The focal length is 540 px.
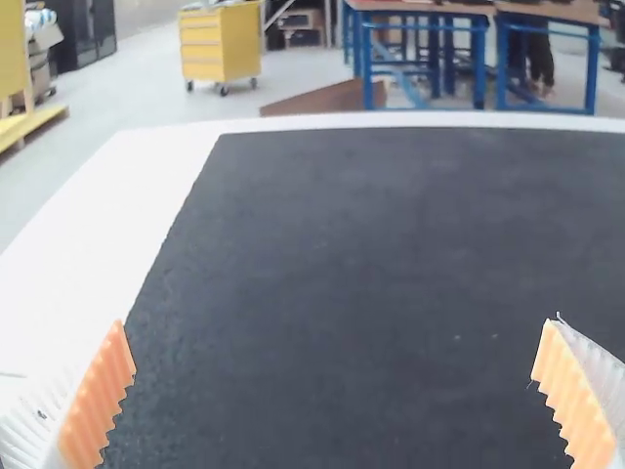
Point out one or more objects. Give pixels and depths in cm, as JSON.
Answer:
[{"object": "table", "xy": [89, 235], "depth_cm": 61.7}]

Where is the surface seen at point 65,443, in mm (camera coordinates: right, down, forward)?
(-53, 39, 86)

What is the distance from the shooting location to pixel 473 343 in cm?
41.8

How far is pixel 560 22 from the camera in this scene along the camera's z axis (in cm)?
284.0

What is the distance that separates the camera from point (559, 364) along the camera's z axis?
11.5cm

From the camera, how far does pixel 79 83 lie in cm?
621.9

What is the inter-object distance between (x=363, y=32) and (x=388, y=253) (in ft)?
8.45

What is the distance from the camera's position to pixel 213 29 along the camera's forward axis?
14.558ft

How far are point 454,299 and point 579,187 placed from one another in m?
0.36

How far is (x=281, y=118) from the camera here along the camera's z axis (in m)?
1.03

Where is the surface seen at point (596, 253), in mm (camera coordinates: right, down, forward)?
(287, 10, 534)

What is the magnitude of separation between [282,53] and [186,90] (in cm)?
207.5

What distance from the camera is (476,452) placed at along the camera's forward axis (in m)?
0.32

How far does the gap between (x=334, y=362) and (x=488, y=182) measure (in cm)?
41.6

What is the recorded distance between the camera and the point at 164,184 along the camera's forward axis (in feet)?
2.47

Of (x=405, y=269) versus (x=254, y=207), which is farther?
(x=254, y=207)

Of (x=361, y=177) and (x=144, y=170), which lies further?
(x=144, y=170)

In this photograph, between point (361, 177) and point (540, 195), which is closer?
point (540, 195)
